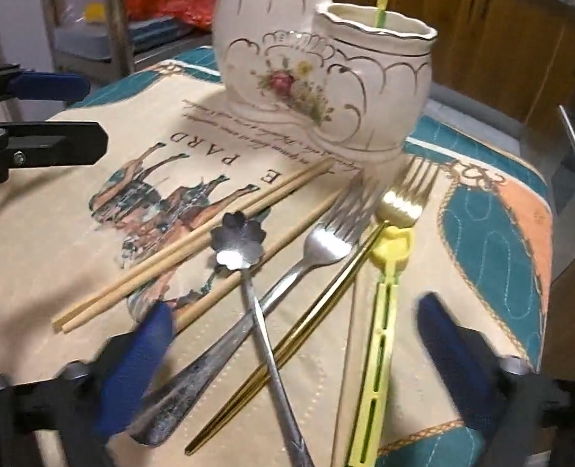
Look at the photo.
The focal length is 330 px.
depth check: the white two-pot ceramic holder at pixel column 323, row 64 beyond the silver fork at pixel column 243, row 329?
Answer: yes
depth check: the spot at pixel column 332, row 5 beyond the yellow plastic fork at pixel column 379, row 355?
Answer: yes
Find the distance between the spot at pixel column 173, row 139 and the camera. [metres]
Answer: 0.230
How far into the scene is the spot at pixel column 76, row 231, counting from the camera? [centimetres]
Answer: 16.7
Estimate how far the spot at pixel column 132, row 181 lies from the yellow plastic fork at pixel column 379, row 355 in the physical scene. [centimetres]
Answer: 17.9
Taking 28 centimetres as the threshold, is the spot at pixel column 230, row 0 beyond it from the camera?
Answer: no
